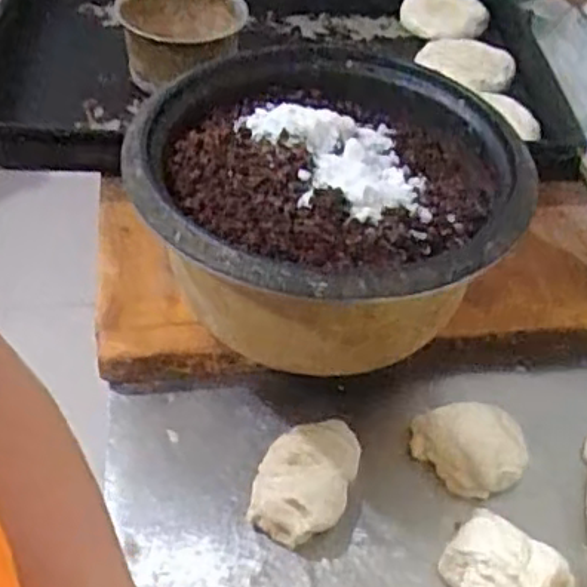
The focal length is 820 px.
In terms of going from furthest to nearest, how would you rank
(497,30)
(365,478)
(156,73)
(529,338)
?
(497,30) → (156,73) → (529,338) → (365,478)

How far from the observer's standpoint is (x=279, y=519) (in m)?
0.573

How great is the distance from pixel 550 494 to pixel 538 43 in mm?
662

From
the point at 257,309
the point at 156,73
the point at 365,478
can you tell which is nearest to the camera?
the point at 257,309

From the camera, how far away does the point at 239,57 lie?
775 millimetres

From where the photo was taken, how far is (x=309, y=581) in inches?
21.66

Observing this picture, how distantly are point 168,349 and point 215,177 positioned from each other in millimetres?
152

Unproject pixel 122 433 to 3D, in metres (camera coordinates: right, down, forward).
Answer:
(-0.134, 0.110, 0.644)

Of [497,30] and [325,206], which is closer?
[325,206]

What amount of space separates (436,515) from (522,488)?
76 mm

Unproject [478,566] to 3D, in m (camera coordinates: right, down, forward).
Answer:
(0.124, 0.183, 0.547)

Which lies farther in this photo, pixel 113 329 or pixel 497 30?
pixel 497 30

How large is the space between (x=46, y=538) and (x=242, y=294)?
0.829 ft

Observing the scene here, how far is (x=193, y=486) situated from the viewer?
0.603 m

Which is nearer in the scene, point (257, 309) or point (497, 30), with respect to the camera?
point (257, 309)

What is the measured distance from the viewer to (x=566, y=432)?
65.8cm

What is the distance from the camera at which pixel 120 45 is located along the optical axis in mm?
904

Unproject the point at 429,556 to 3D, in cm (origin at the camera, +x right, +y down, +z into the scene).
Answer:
(9.3, 18.1, 56.3)

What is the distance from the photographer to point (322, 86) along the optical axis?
75.1cm

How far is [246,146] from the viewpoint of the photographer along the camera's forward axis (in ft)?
2.018

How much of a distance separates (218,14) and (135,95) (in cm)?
13.4

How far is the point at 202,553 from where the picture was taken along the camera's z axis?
56.5 centimetres

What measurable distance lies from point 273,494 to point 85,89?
21.71 inches
